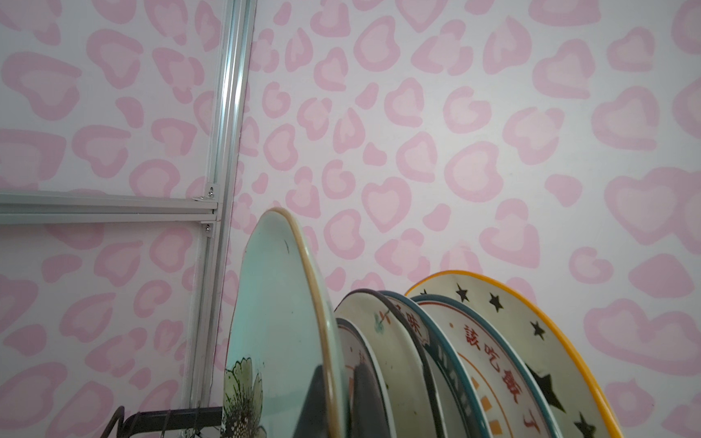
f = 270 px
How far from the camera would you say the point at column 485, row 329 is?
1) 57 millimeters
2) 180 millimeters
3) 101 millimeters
2
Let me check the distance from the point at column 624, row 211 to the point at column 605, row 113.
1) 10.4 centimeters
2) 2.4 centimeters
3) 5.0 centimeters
1
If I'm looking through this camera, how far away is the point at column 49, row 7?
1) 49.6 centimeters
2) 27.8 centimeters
2
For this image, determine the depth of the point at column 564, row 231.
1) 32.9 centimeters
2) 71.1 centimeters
1
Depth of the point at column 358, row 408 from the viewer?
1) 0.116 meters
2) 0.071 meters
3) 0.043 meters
2
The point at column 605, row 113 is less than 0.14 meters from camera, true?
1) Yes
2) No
2
